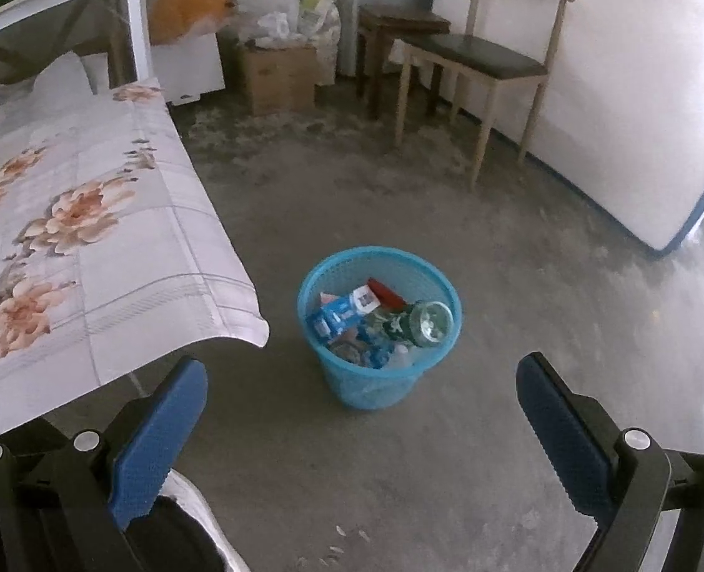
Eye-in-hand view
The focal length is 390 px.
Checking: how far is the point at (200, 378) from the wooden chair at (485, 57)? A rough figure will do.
Around 116 cm.

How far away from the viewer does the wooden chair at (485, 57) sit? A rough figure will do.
Around 93 cm.

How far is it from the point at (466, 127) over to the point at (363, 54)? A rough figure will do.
Around 56 cm.

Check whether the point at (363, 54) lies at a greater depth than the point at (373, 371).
Yep.

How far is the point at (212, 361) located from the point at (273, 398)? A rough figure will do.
Around 15 cm.

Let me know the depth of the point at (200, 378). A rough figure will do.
Around 11 cm.

